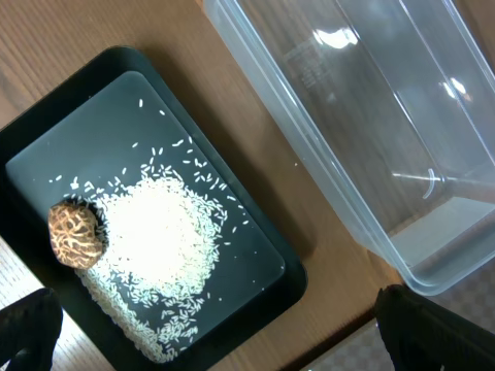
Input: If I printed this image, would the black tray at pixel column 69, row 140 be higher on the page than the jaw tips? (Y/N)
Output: Y
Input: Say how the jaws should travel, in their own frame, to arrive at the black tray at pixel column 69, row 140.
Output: Left: 14.1 centimeters; down: 2.7 centimeters; forward: 22.8 centimeters
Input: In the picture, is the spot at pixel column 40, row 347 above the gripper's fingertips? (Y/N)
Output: N
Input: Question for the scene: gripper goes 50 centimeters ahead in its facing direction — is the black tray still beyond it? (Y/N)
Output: N
